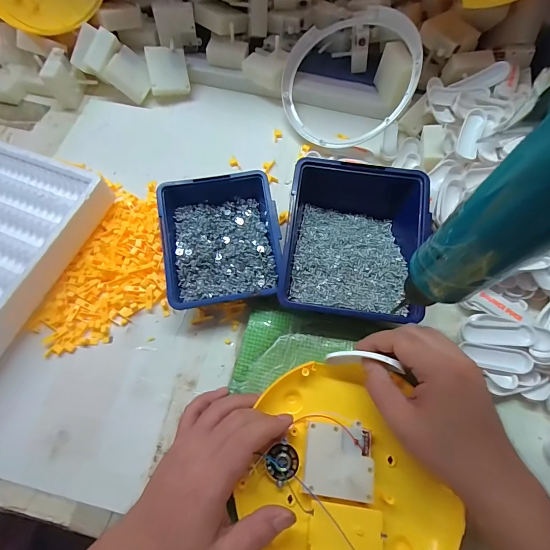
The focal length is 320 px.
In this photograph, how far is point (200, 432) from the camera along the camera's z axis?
268 mm

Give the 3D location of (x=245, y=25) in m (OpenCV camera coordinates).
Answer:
(-0.043, -0.369, 0.478)

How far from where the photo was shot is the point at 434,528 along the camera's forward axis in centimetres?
26.6

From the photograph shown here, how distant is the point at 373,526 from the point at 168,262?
0.960 feet

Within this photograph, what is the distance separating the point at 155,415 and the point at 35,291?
0.177 metres

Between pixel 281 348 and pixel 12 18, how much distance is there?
0.546m

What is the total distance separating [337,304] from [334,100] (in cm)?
32.7

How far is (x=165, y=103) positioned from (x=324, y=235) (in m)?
0.318

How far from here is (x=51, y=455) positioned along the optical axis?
0.304 metres

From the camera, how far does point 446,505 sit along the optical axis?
0.880 ft

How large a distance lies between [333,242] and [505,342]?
0.204 metres

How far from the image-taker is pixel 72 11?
43.4 centimetres

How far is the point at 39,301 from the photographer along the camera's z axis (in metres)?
0.342

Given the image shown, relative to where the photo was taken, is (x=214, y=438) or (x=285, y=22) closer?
(x=214, y=438)

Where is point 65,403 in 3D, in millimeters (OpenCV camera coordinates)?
(-207, 127, 320)

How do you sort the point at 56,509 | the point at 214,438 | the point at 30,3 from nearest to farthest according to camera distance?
the point at 214,438
the point at 56,509
the point at 30,3

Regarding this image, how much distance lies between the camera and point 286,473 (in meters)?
0.276

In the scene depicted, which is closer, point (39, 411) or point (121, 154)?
point (39, 411)

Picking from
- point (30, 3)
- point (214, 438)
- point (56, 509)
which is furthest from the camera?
point (30, 3)

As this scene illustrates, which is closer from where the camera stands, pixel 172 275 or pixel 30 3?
pixel 172 275

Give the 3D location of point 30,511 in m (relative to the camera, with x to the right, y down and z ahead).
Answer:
(-0.222, 0.214, 0.293)

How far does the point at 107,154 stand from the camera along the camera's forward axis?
1.465ft

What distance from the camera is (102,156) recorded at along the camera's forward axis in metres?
0.445
